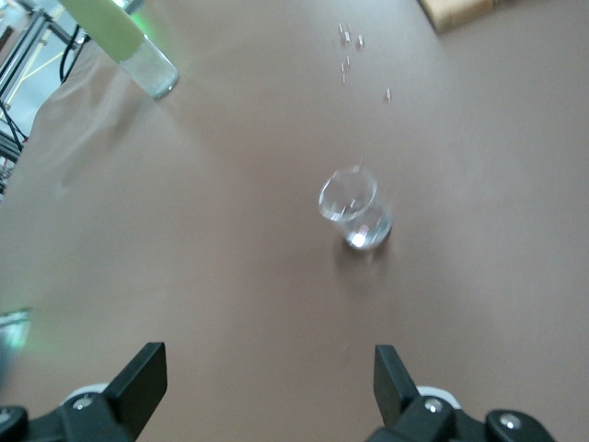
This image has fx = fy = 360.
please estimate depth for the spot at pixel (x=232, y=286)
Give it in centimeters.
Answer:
37.1 cm, roughly.
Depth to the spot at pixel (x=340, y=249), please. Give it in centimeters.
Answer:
Depth: 33.5 cm.
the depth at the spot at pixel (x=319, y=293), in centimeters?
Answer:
The spot at pixel (x=319, y=293) sits about 32.3 cm away.
